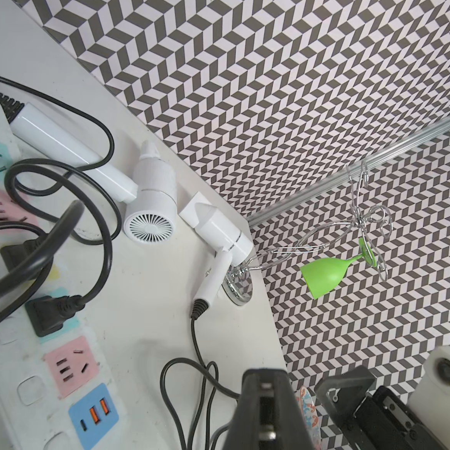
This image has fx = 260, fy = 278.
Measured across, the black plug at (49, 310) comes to 2.4 centimetres.
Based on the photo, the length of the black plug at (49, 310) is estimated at 4.2 centimetres.
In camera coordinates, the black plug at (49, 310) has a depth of 20.0 centimetres.
